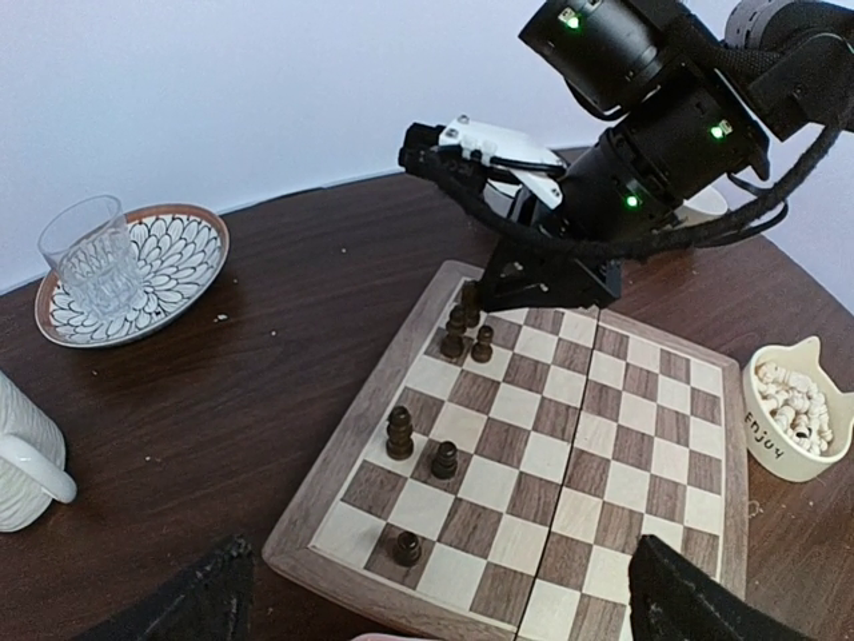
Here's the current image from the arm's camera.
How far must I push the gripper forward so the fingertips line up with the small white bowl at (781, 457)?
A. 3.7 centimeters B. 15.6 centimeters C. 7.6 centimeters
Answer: B. 15.6 centimeters
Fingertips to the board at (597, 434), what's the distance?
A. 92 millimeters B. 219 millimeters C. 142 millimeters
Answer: B. 219 millimeters
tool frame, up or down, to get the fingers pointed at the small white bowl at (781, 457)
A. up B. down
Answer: B. down
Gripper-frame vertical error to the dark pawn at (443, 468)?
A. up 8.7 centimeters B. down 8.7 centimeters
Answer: B. down 8.7 centimeters
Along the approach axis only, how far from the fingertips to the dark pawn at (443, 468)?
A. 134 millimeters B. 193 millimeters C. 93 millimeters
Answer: A. 134 millimeters
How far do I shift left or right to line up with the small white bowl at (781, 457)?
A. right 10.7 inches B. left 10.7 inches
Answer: A. right 10.7 inches
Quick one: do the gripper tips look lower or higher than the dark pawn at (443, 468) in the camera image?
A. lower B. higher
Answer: A. lower
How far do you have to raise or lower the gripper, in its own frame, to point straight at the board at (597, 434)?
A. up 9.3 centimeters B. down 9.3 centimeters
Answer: B. down 9.3 centimeters
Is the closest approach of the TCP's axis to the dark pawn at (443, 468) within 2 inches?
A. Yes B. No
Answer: B. No
